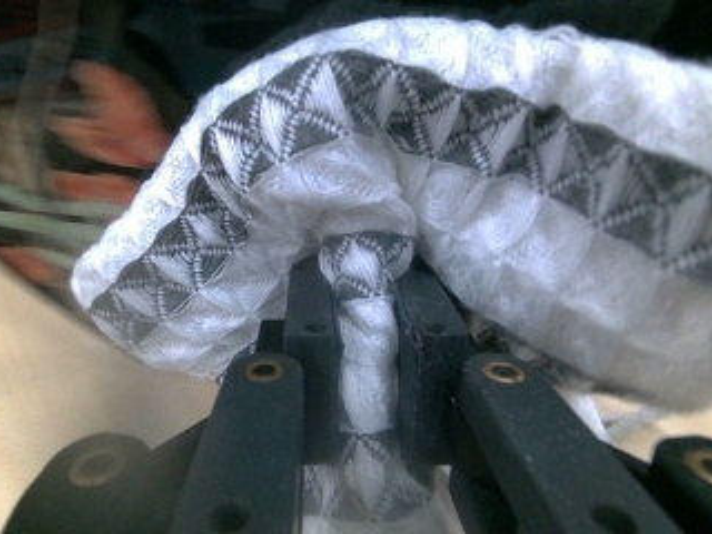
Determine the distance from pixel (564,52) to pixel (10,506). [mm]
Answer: The distance from pixel (564,52) to pixel (10,506) is 181 mm.
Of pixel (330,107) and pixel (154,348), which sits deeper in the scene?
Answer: Of the two, pixel (330,107) and pixel (154,348), the farther is pixel (154,348).
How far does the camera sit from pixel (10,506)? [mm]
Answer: The z-distance from the camera to pixel (10,506) is 135 mm.
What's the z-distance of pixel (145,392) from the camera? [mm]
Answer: Seen from the camera, pixel (145,392) lies at a depth of 155 mm.
